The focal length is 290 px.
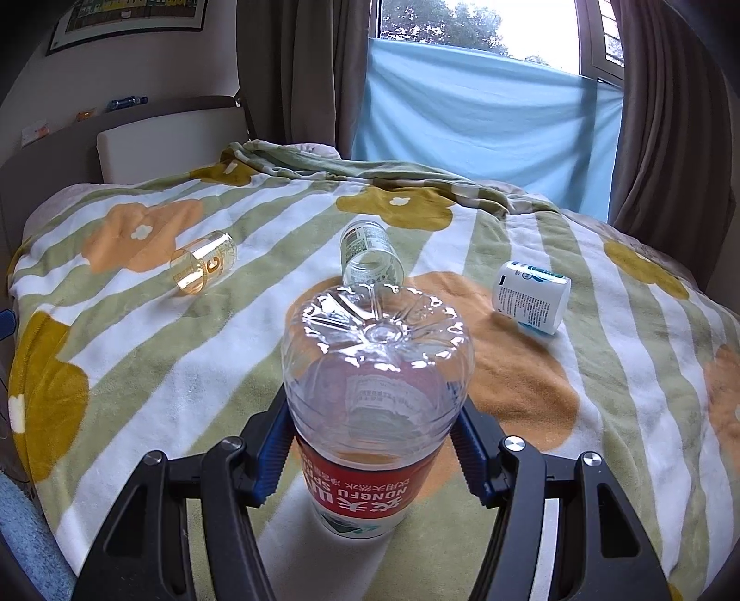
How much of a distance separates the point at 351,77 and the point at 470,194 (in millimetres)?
717

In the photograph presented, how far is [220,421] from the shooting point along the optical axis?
0.17 metres

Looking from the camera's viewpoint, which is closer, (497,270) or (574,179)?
(497,270)

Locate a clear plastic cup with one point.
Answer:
(376, 370)

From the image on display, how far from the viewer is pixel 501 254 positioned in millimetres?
413

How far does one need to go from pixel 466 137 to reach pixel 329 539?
3.889 feet

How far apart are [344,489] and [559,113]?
125.0cm

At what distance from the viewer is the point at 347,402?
70mm

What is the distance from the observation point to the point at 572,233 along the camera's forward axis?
1.441ft

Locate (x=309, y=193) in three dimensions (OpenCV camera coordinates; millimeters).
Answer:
(-136, -272, 582)

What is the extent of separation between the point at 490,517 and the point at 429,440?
0.11m

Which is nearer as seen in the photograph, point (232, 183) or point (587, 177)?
point (232, 183)

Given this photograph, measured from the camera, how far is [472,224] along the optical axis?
19.17 inches

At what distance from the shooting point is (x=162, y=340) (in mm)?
231

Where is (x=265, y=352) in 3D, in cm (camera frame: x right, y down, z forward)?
(-9.0, 3.1, 23.3)

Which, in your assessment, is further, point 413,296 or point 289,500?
point 289,500

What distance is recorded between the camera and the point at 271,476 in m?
0.07

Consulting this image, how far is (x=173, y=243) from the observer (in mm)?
404
